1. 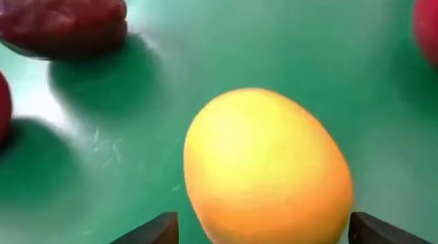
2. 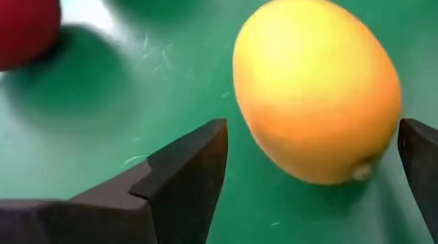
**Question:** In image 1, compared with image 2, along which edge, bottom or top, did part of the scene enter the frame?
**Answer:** top

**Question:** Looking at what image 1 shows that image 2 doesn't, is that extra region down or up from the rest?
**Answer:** up

